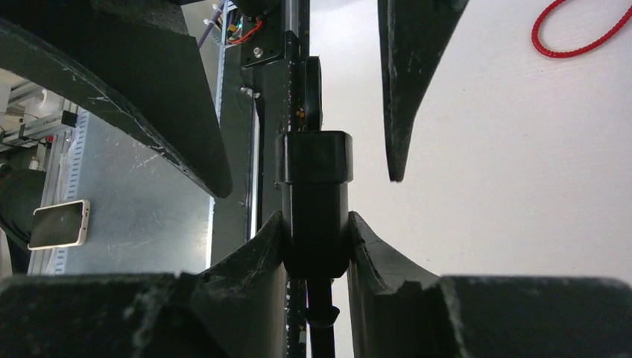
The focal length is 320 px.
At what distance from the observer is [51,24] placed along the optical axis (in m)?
0.072

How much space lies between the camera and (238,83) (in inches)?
18.40

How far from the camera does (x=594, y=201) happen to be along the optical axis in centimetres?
26.8

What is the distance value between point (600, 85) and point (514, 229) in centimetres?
14.8

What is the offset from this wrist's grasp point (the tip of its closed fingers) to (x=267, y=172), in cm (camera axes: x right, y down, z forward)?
(-6.5, -2.7, 26.8)

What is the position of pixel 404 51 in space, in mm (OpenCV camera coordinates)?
(21, -31, 77)

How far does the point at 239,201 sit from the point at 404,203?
21.2cm

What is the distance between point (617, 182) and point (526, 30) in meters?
0.166

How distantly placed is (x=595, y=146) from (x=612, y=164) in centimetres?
1.9

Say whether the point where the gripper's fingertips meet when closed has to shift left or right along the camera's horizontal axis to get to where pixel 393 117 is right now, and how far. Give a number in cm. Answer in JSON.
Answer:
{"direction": "right", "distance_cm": 2.3}

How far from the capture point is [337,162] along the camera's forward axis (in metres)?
0.099

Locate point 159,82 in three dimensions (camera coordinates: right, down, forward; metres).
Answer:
(-0.053, -0.032, 0.105)

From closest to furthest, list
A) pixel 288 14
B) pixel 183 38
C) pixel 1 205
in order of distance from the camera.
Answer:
pixel 183 38
pixel 288 14
pixel 1 205

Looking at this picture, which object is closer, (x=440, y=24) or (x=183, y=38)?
(x=440, y=24)

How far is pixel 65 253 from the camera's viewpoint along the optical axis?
1.885ft

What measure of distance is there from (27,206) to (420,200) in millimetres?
827

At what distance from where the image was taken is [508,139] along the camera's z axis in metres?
0.306

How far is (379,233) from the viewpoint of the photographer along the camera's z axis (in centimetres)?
34.2

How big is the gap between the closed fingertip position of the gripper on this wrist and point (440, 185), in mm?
215

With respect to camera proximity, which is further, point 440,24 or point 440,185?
point 440,185

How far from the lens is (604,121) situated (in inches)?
10.87

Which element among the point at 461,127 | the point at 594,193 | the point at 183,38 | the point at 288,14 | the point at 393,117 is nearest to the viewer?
the point at 393,117

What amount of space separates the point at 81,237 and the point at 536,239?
662mm

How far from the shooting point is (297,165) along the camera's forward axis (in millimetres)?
99

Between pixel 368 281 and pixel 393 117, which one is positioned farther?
pixel 393 117

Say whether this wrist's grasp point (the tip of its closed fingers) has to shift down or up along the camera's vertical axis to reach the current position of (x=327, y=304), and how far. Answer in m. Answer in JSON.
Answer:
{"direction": "down", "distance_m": 0.024}

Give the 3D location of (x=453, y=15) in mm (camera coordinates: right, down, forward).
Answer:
(29, -36, 70)
